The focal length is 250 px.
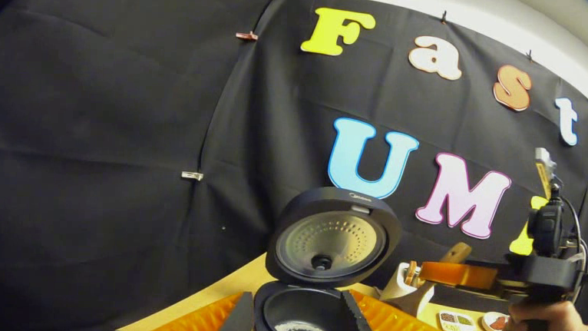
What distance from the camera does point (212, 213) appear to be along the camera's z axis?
3.284ft

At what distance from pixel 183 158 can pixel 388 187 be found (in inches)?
31.06

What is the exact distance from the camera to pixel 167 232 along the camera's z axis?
0.872 metres

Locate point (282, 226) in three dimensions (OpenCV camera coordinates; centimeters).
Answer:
(-1.8, 10.9, 38.0)

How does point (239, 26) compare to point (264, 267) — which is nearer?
point (264, 267)

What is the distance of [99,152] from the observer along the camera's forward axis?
56.3 centimetres

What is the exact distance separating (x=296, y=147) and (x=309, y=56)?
469mm

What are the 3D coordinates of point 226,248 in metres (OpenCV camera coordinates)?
(-0.300, 0.408, 1.010)

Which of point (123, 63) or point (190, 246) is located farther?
point (190, 246)

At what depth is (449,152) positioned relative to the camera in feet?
2.656

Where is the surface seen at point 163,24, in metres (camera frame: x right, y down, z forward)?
(-0.440, -0.548, 0.613)

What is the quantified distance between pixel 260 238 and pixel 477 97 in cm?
113.3

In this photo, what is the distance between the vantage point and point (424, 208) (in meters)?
0.824

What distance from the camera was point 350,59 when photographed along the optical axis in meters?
0.951

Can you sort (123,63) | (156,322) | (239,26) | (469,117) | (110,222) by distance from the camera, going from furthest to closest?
(239,26) → (469,117) → (110,222) → (123,63) → (156,322)

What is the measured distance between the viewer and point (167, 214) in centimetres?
86.5

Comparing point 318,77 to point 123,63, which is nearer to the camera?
point 123,63

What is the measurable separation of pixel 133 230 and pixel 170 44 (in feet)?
2.444

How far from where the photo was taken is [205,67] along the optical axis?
2.849 ft

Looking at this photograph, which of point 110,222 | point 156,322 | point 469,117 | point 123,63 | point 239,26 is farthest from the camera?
point 239,26

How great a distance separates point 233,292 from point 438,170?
2.729 feet

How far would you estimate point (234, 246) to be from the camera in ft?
3.294

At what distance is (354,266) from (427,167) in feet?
1.931
